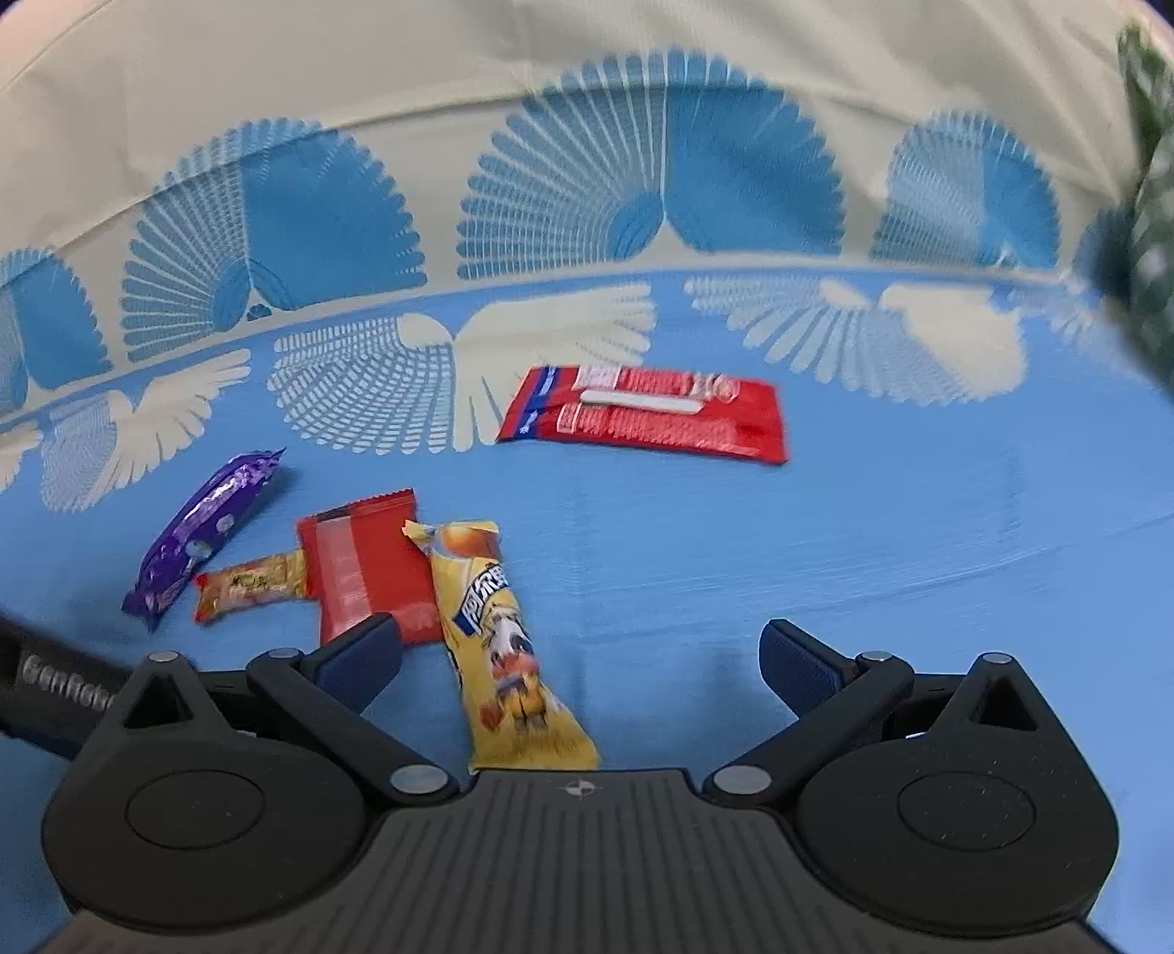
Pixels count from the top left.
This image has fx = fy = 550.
### How long do you think the flat red packet at <646, 419> is? In centimetres, please. Round it.
14 cm.

### Based on this photo, what's the distance between the purple bar at <206, 529> and the cloth at <881, 551>? In centimetres, please. Round it.
30 cm.

### which is deeper the flat red packet at <646, 419> or the yellow bar at <507, 639>
The flat red packet.

